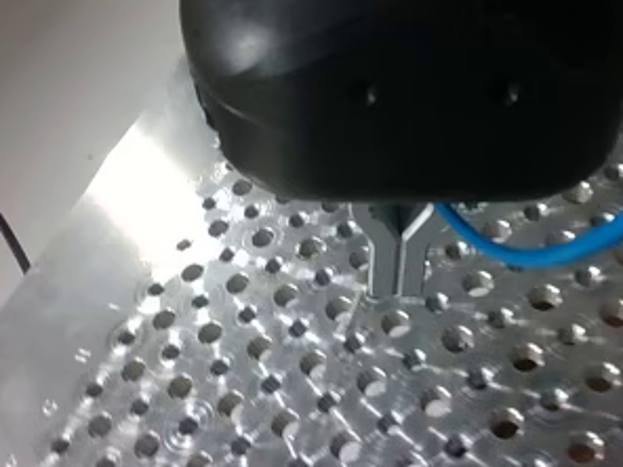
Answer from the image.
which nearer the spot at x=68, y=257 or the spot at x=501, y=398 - the spot at x=501, y=398
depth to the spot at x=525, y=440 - 17.1 centimetres
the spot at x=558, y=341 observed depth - 18.2 centimetres
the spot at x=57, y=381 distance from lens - 22.9 centimetres
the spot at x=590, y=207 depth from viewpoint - 20.1 centimetres
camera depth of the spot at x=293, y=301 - 21.8 centimetres
